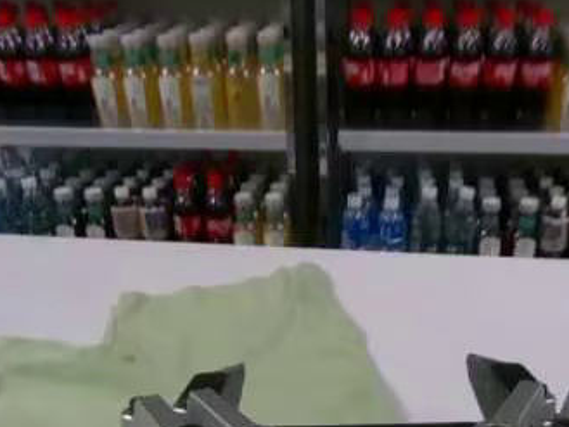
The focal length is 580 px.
Prompt: Tell me how far into the scene the spot at (326, 97) sits, measured from the camera. Give it in millimeters. Number only.
Response: 1111

Prompt: please estimate depth for the spot at (486, 293)
Give it in millimeters. Number only.
Response: 444

Prompt: Which one is farther, camera-wise: the spot at (73, 75) or the spot at (113, 159)?
Response: spot at (113, 159)

Prompt: I want to know how far the spot at (0, 346) is from the camera. Give it in millimeters. Number only.
Response: 418

Prompt: Report the depth value at the spot at (412, 142). Give it in millimeters. Number only.
Response: 1167

Prompt: is the spot at (402, 19) closer than 850 mm to the camera
True or false?
Response: False.

